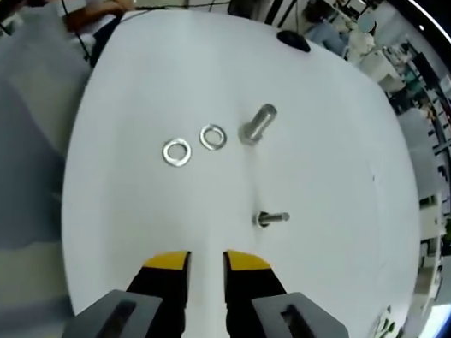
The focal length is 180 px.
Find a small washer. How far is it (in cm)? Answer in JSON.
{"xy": [175, 142], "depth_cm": 22.1}
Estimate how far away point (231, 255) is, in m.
0.101
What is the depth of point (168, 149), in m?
0.217
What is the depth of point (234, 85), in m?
0.265
